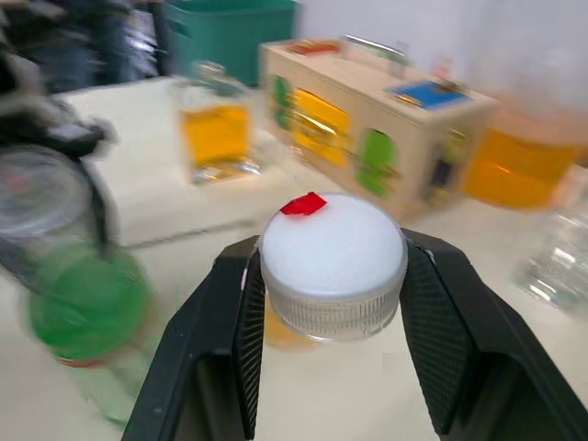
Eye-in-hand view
> check: width of the white cap at (333, 262) < 1.3 cm?
1. Yes
2. No
2
> Please determine how far apart the white cap at (333, 262) and the little orange liquid at (230, 142) are.
1. 151 cm
2. 79 cm
3. 41 cm
3
> Tell me the distance from the viewpoint to the little orange liquid at (230, 142).
1. 17 cm
2. 78 cm
3. 46 cm
4. 28 cm
3
> From where this photo was taken, how far away is the white cap at (333, 262)?
1. 8 cm
2. 15 cm
1
